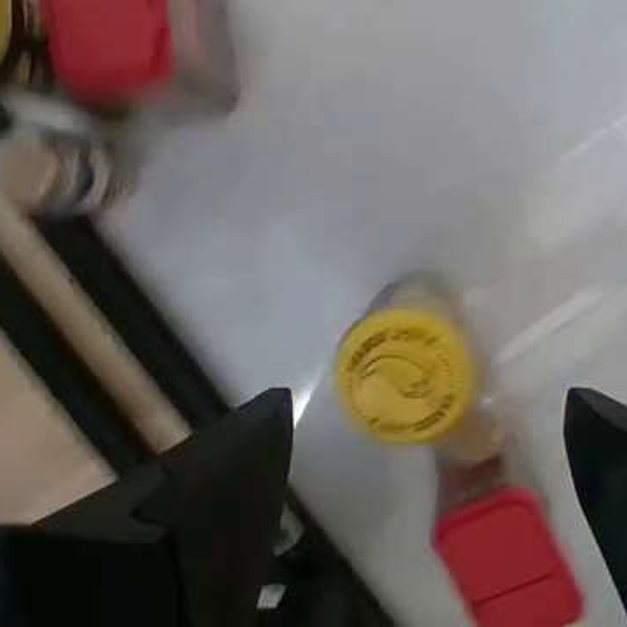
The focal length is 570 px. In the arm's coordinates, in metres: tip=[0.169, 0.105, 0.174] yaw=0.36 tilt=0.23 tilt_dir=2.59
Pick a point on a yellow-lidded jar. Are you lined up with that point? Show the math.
Yellow-lidded jar: at (404, 377)
Spot straight below the gripper: (447, 344)
Offset right in the picture ≈ -0.013 m
Offset up in the picture ≈ -0.011 m
Picture right, in the arm's axes = (cos(yaw), sin(yaw)) = (cos(0.36), sin(0.36)) = (0.936, 0.352)
Picture up, in the arm's axes = (-sin(yaw), cos(yaw)) = (-0.352, 0.936)
Move = offset right · picture right + offset up · picture up = -0.013 · (0.936, 0.352) + (-0.011) · (-0.352, 0.936) = (-0.008, -0.015) m
Goal = tip + move = (0.169, 0.105) + (-0.008, -0.015) = (0.161, 0.090) m
Distance to move = √((-0.008)² + (-0.015)²) = 0.017 m
Lined up (within 0.02 m)? 0.017 < 0.02, so yes
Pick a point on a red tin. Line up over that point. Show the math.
Red tin: at (509, 556)
Spot straight below the gripper: (447, 344)
Offset right in the picture ≈ 0.025 m
Offset up in the picture ≈ -0.098 m
Picture right, in the arm's axes = (cos(yaw), sin(yaw)) = (cos(0.36), sin(0.36)) = (0.936, 0.352)
Picture up, in the arm's axes = (-sin(yaw), cos(yaw)) = (-0.352, 0.936)
Move = offset right · picture right + offset up · picture up = 0.025 · (0.936, 0.352) + (-0.098) · (-0.352, 0.936) = (0.058, -0.083) m
Goal = tip + move = (0.169, 0.105) + (0.058, -0.083) = (0.227, 0.022) m
Distance to move = √(0.058² + (-0.083)²) = 0.101 m
Lined up before the move (within 0.02 m)? 0.101 ≥ 0.02, so no
